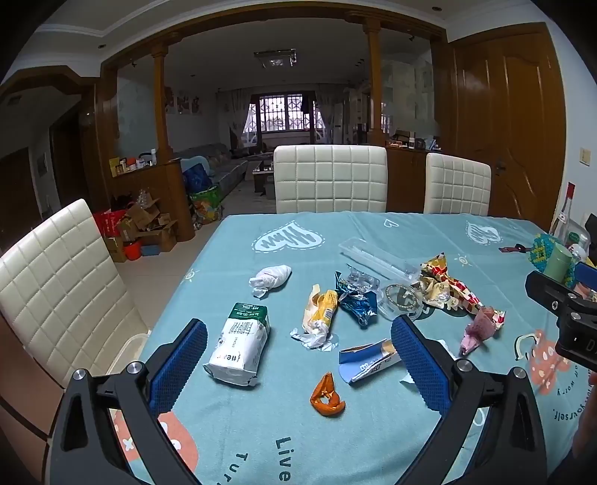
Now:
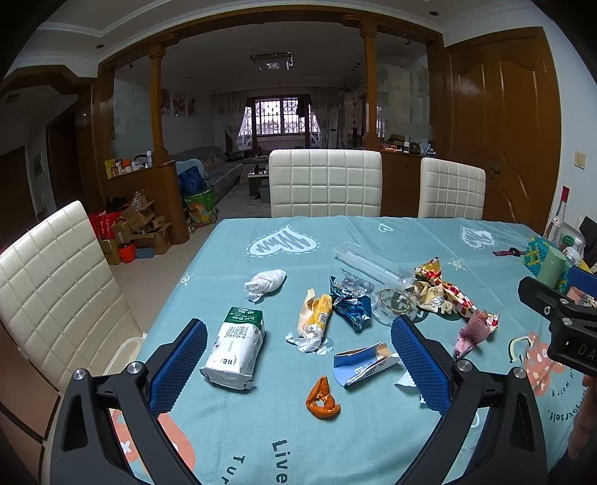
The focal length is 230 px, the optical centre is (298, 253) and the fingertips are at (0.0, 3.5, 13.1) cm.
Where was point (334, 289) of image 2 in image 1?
[340, 285]
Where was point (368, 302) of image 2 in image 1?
[374, 298]
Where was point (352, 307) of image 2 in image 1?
[357, 303]
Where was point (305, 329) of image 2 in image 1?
[310, 325]
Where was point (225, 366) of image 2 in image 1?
[229, 362]
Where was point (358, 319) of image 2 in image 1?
[364, 315]
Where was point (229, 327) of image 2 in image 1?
[233, 323]
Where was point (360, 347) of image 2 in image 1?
[365, 343]
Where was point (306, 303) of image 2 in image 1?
[311, 298]
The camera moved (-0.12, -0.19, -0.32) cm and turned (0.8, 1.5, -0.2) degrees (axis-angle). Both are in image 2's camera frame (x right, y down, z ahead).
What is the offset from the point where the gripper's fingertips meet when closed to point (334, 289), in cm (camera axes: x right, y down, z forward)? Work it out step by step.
In image 1: (340, 285)
Lens distortion: small
Without the rotation = (340, 285) rotated by (-0.8, -1.5, 0.2) degrees = (334, 288)
Parallax in y = 288 - 289 = -1 px, too small to triangulate
Estimated depth ≈ 35.0 cm
Right of the camera = (x - centre x) * depth / focal length = (334 - 298) * 35.0 / 230 = 5.5 cm
Down from the camera = (y - centre y) * depth / focal length = (289 - 253) * 35.0 / 230 = 5.5 cm
Offset = (right, down, depth) - fingertips = (5.5, 5.5, 35.0) - (0.0, 3.5, 13.1) = (5.5, 2.0, 21.9) cm
Would the fingertips close on that exact spot? no
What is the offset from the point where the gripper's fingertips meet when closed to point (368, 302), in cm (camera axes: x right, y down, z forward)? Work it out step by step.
In image 1: (374, 298)
Lens distortion: small
Without the rotation = (374, 298) rotated by (-0.8, -1.5, 0.2) degrees = (367, 301)
Parallax in x = 367 - 368 = -1 px, too small to triangulate
Estimated depth ≈ 32.3 cm
Right of the camera ≈ 10.3 cm
Down from the camera ≈ 7.2 cm
Offset = (right, down, depth) - fingertips = (10.3, 7.2, 32.3) - (0.0, 3.5, 13.1) = (10.3, 3.7, 19.2) cm
Would the fingertips close on that exact spot? no
